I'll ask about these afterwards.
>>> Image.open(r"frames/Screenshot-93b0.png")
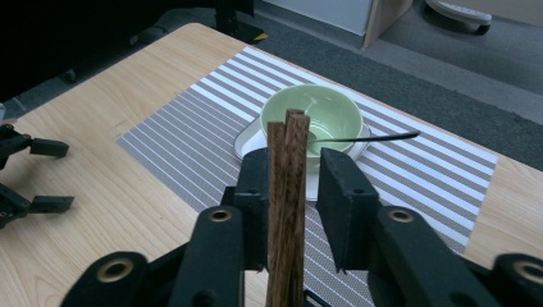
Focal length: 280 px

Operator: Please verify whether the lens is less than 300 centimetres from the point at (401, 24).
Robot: yes
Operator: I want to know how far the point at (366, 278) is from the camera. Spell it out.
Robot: twenty-nine centimetres
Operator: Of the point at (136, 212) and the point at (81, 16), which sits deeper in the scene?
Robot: the point at (81, 16)
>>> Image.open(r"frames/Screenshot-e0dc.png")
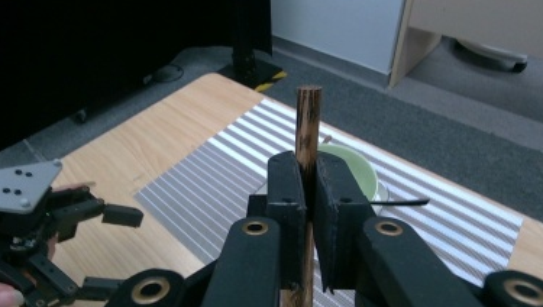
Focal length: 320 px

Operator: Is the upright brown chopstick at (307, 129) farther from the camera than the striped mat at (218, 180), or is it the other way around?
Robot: the striped mat
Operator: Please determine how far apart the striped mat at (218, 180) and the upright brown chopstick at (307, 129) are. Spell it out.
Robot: forty centimetres
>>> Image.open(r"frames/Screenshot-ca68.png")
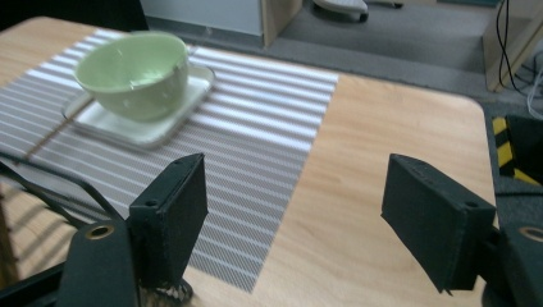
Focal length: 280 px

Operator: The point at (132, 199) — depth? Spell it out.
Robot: twenty-seven centimetres
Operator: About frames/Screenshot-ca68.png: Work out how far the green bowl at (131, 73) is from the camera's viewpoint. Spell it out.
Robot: thirty-six centimetres
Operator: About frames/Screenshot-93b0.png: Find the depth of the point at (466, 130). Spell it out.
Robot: one hundred sixteen centimetres
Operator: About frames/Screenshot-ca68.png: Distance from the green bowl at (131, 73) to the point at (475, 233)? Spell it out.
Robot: thirty-nine centimetres
